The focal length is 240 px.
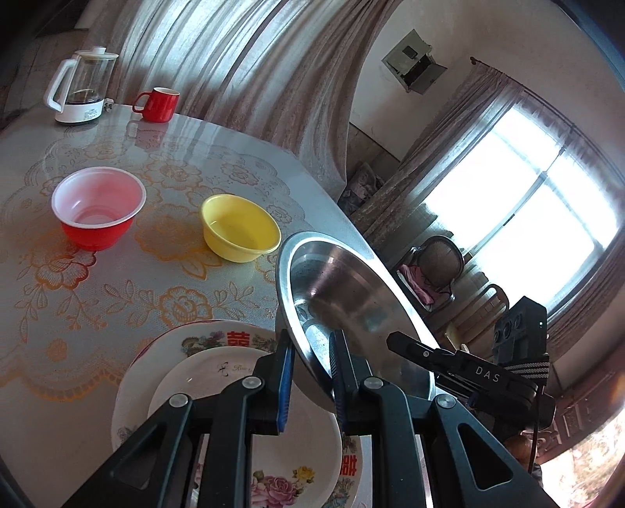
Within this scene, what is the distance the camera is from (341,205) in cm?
254.3

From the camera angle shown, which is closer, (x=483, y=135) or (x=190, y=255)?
(x=190, y=255)

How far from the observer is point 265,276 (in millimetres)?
318

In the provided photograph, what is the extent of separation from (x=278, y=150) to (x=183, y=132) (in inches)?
14.55

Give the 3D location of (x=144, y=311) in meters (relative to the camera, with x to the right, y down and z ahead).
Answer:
(-0.155, 0.036, 0.185)

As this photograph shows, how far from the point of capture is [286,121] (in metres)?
1.46

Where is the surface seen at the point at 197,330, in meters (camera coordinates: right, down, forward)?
(-0.088, 0.045, 0.170)

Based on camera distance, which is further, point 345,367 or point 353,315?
point 353,315

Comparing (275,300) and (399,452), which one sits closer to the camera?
(399,452)

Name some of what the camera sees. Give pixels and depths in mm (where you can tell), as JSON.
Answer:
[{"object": "steel plate", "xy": [343, 297], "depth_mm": 227}, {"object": "stacked china plates", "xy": [187, 374], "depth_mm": 146}, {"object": "red bowl", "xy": [97, 207]}]

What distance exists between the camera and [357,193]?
2465 mm

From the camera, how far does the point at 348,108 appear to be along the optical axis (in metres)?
1.55

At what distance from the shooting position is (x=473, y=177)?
182.0 centimetres

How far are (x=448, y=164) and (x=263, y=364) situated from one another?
2.55m

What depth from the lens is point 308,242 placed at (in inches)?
6.84

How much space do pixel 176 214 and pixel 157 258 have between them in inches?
3.55

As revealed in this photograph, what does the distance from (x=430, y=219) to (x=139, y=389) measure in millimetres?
2480

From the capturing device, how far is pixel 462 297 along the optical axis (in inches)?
72.93
